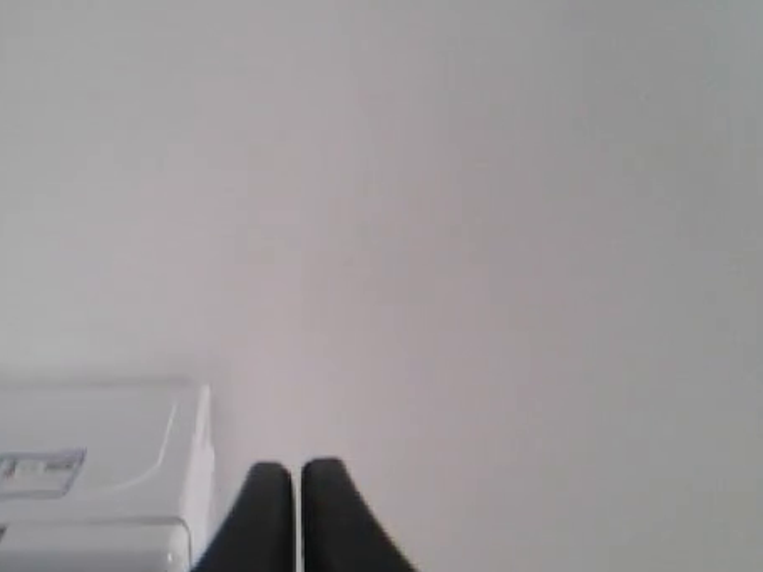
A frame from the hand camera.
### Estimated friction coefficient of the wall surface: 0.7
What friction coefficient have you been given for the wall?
0.7

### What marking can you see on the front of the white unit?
It has a greyish rectangular label or panel near the left edge of the view.

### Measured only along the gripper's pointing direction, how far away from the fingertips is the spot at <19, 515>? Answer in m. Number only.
0.221

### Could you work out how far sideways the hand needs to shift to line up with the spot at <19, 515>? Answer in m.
left 0.125

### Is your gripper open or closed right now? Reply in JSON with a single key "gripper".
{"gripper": "closed"}

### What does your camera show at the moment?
A plain, pale wall fills most of the view, with part of a white appliance-like unit at the lower left and two dark gripper fingers at the bottom.

